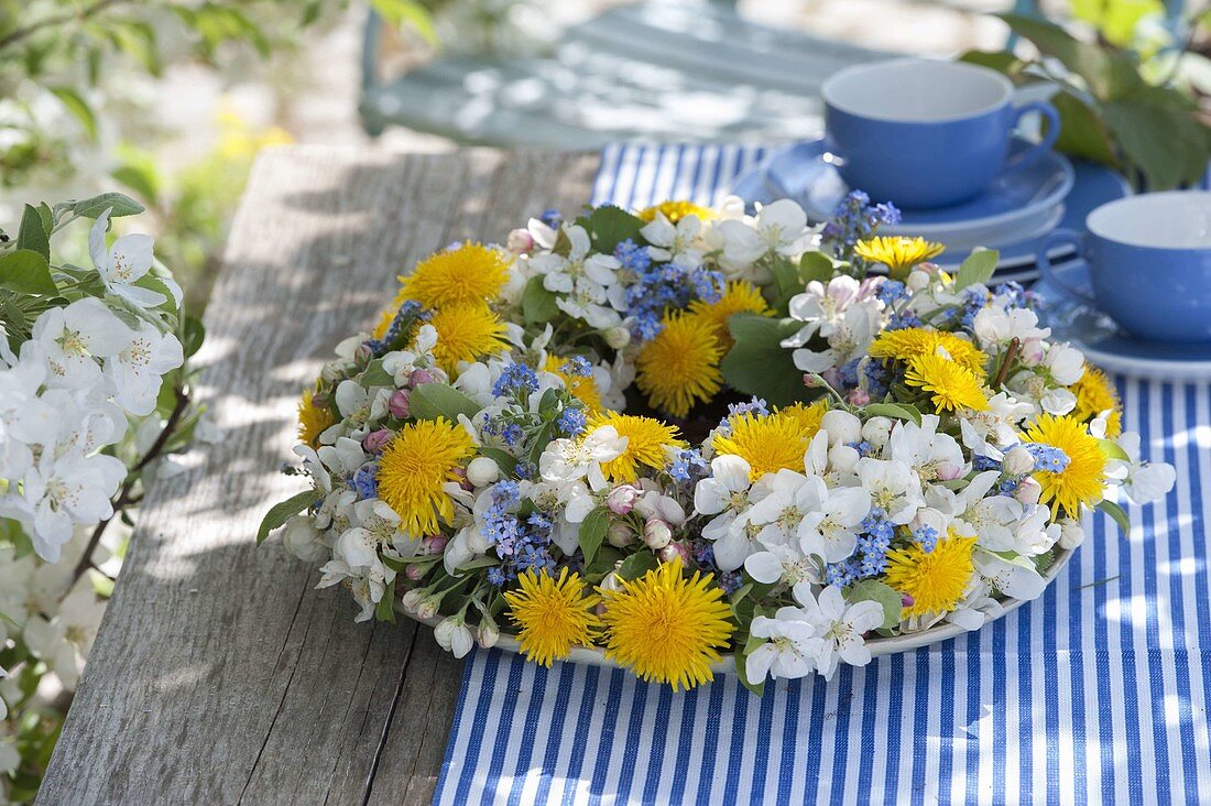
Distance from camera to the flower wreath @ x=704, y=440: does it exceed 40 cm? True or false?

True

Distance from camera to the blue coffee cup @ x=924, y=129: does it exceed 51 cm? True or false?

True

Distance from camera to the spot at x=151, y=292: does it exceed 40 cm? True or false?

True

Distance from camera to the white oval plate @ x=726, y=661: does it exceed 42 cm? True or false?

True

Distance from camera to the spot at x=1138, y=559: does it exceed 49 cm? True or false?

True

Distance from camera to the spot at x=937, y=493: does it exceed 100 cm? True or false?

False

